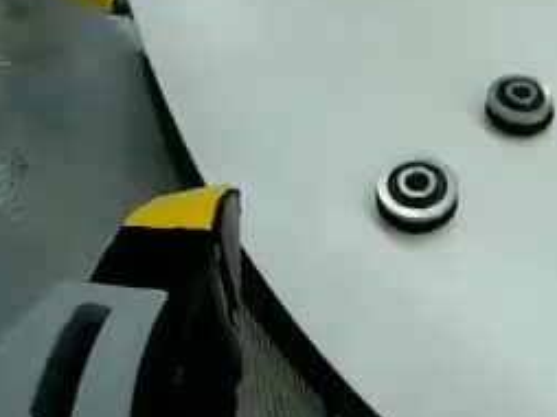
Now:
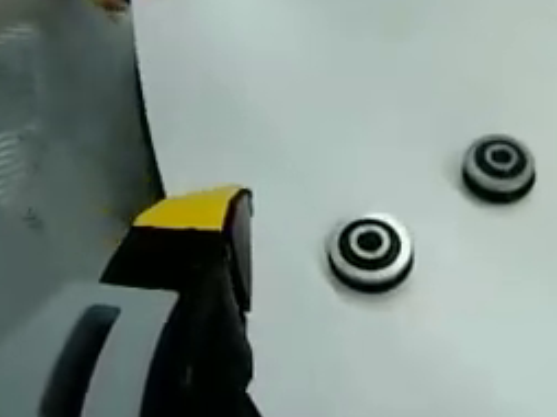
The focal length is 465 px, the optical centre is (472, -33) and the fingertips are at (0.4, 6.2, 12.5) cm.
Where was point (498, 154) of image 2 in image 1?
[519, 90]
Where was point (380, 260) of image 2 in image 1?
[428, 198]
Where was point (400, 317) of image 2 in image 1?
[450, 255]
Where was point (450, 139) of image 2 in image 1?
[467, 83]
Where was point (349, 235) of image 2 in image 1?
[397, 178]
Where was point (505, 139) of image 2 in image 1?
[523, 77]
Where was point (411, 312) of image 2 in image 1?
[459, 250]
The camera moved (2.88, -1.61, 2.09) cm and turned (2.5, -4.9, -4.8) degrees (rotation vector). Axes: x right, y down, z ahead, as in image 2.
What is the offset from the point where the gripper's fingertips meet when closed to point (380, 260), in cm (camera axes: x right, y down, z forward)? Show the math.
In image 1: (428, 198)
Lens distortion: too large to triangulate
Estimated depth ≈ 18.4 cm
Right of the camera ≈ -4.3 cm
Down from the camera ≈ 13.7 cm
Offset = (right, down, depth) − fingertips = (-4.3, 13.7, 18.4) − (0.4, 6.2, 12.5) = (-4.7, 7.5, 5.9) cm
Between the fingers? no
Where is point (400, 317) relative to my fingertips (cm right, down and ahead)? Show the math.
In image 1: (450, 255)
Lens distortion: too large to triangulate
Estimated depth ≈ 17.2 cm
Right of the camera ≈ -3.4 cm
Down from the camera ≈ 16.5 cm
Offset = (right, down, depth) − fingertips = (-3.4, 16.5, 17.2) − (0.4, 6.2, 12.5) = (-3.8, 10.3, 4.7) cm
Between the fingers? no
